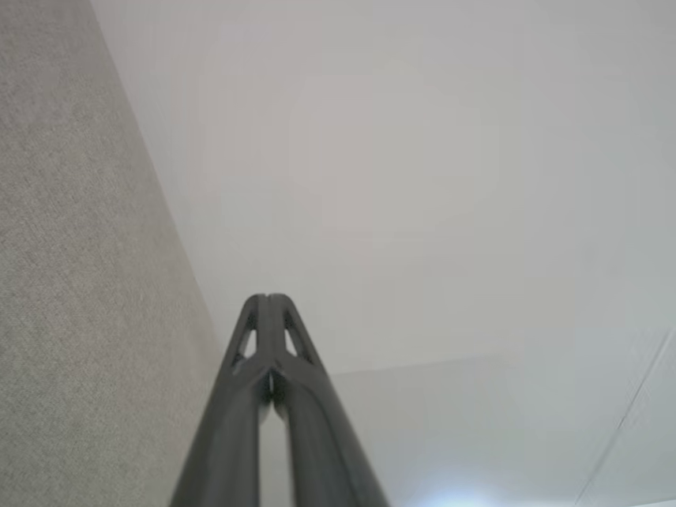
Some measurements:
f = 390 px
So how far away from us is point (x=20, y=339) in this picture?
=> 16.6 cm
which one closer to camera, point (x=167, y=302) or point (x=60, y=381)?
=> point (x=60, y=381)
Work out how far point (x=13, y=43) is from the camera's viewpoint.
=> 19.0 cm
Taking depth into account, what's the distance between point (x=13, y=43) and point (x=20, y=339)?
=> 16.9 cm
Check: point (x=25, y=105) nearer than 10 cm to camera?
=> no
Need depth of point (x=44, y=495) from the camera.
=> 17.1 cm
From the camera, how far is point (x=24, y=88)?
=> 19.4 cm
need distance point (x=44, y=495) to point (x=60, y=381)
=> 5.5 cm
